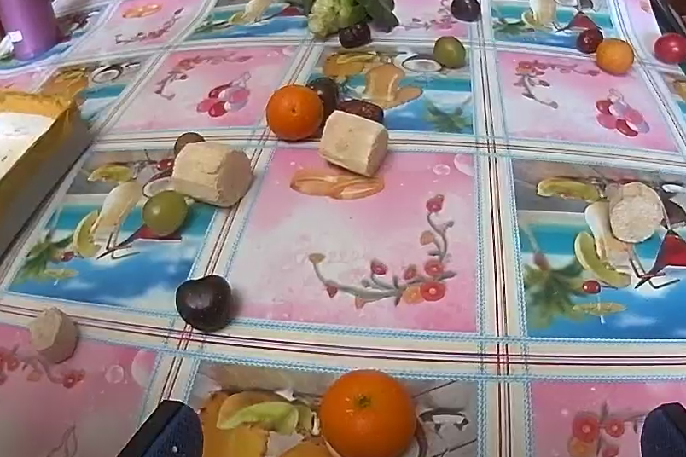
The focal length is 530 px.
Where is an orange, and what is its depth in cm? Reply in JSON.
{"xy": [368, 420], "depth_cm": 17.5}
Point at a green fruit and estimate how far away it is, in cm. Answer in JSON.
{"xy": [164, 212], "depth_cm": 25.6}
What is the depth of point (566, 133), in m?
0.33
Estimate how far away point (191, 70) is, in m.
0.40
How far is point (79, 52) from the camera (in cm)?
44.3
